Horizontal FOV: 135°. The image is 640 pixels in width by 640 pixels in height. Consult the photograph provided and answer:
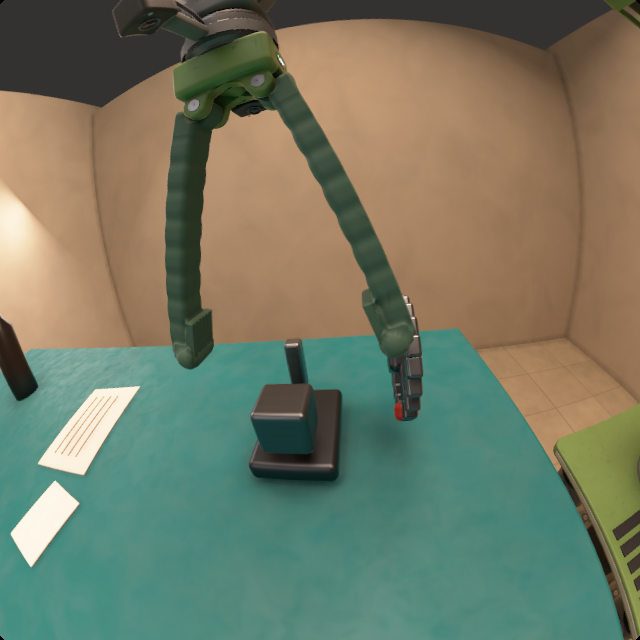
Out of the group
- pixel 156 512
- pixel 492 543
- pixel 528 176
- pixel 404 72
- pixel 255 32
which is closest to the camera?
pixel 255 32

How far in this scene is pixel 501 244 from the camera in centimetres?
143.3

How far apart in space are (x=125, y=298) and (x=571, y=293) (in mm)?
3615

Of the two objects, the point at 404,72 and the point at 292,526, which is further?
the point at 404,72

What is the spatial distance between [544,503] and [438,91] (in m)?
1.884

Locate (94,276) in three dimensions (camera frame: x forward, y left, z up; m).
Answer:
(1.601, 1.780, 0.343)

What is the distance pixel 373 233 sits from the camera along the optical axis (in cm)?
14.9

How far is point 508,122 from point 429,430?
1941 millimetres

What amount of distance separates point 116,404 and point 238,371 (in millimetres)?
239

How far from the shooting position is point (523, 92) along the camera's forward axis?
97.3 cm

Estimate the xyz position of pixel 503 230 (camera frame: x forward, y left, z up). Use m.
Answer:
(1.396, -1.177, 0.574)

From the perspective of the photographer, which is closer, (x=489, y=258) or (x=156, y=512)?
(x=156, y=512)

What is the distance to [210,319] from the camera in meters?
0.215

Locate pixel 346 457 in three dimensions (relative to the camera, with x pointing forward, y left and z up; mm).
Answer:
(261, -28, -146)

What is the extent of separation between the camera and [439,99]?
112.8cm

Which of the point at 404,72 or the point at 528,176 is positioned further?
the point at 528,176

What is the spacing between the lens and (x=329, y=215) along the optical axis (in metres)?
1.497

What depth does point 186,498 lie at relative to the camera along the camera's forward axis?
0.216 metres

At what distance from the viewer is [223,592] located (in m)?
0.126

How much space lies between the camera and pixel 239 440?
29.8 centimetres

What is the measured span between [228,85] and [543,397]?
178.2cm

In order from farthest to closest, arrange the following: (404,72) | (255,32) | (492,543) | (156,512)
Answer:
1. (404,72)
2. (156,512)
3. (492,543)
4. (255,32)

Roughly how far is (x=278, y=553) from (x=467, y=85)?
6.881 ft
